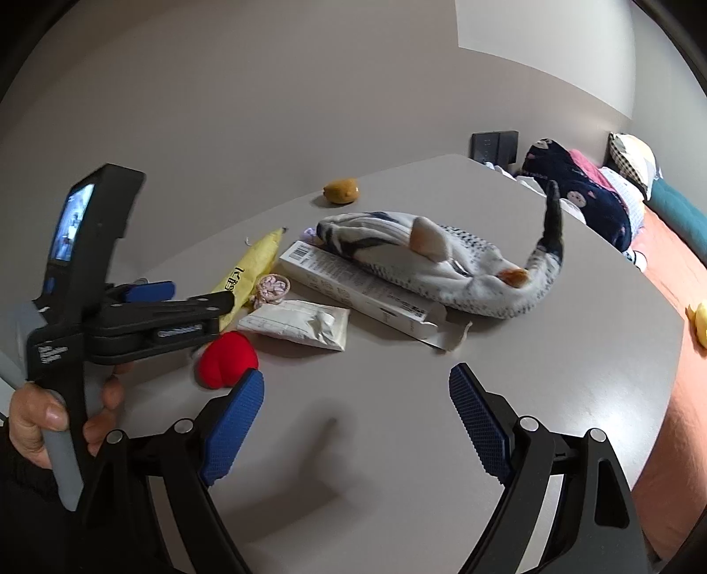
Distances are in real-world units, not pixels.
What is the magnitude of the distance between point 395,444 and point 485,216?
273mm

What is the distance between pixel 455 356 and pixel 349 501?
0.12m

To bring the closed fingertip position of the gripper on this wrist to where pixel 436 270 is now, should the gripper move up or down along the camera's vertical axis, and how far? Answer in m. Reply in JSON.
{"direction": "up", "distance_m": 0.054}

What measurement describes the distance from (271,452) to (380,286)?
0.14m

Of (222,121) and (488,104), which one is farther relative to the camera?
(488,104)

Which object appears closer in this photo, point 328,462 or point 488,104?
point 328,462

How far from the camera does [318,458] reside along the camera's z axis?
5.77 inches

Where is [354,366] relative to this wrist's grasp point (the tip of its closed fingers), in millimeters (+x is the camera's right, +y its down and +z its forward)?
(-2, 12, 58)

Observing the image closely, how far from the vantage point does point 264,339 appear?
21.0cm

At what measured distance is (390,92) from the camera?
0.31 metres

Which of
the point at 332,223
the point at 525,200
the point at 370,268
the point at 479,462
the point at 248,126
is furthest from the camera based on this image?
the point at 525,200

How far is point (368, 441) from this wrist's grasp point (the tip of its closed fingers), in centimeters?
5.7

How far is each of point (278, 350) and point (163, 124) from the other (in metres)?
0.28

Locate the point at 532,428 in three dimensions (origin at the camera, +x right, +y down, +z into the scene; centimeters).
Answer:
(5.6, 4.1, 6.5)

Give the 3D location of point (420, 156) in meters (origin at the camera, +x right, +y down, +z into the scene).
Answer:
(0.111, -0.244, 0.410)

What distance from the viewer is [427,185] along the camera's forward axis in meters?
0.35

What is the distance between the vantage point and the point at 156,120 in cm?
19.2

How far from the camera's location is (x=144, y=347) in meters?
0.11

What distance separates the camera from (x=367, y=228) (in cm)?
18.3

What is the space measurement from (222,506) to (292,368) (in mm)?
117

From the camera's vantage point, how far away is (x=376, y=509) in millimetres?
122

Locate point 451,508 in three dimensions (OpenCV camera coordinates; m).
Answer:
(0.056, 0.123, 0.116)

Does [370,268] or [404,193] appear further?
[404,193]

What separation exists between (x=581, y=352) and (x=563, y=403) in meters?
0.05

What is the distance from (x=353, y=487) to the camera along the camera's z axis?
0.13 metres

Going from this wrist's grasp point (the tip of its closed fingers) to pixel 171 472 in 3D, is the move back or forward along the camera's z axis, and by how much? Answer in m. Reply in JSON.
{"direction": "back", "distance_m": 0.081}

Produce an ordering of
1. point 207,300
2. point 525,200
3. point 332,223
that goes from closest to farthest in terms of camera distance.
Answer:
point 207,300, point 332,223, point 525,200
